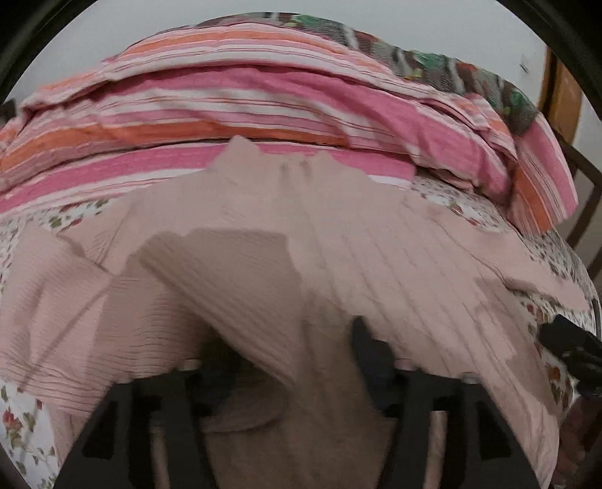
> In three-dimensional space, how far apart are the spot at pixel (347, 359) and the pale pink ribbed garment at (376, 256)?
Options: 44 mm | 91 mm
91 mm
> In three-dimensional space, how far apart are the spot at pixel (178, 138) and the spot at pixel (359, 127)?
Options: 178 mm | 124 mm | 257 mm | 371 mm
257 mm
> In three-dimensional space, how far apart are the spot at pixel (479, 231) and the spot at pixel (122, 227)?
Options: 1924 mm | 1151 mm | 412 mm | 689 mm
412 mm
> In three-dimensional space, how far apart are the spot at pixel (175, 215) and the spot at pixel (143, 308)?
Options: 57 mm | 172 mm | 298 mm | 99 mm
99 mm
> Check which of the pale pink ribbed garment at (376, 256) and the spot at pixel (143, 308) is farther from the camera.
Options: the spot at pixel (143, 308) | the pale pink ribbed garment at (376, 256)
the pale pink ribbed garment at (376, 256)
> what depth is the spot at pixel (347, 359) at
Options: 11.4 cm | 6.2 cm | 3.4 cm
11.4 cm
